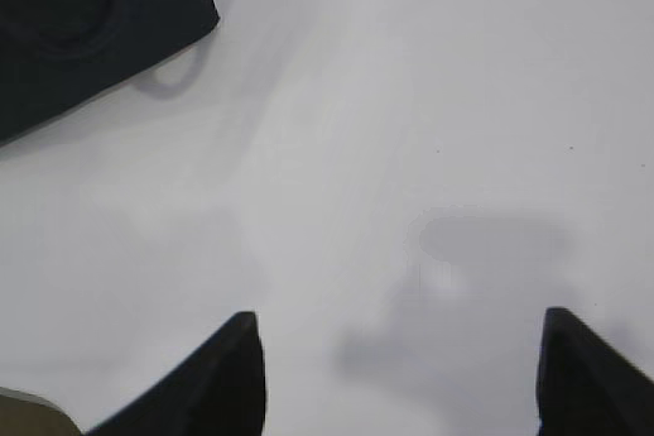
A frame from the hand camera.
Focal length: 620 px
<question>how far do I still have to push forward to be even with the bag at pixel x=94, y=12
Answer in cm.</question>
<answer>28.4 centimetres</answer>
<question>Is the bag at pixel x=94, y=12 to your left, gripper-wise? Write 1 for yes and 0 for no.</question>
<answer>1</answer>
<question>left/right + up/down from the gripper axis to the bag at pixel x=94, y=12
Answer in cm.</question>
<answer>17.1 centimetres left, 3.4 centimetres up</answer>
